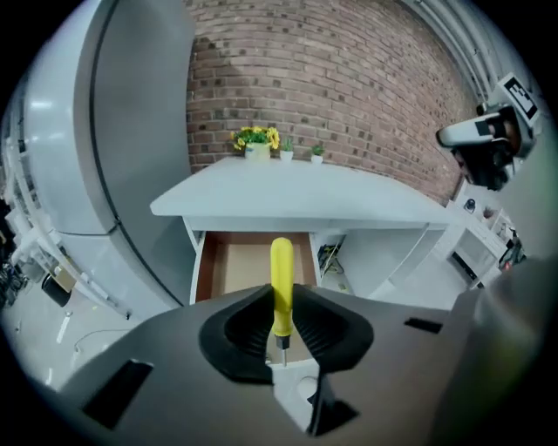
Along the viewing axis, the white desk at [296, 201] lies beyond the yellow-handled screwdriver at [282, 282] by 13cm.
Along the camera's viewing axis, the spot at [361, 128] is 63cm out.
Measured from the camera, the spot at [342, 225] is 26cm away.
The spot at [265, 192] is at a depth of 25cm.
Checking the spot at [309, 180] against the spot at [280, 260], the one with less depth is the spot at [280, 260].
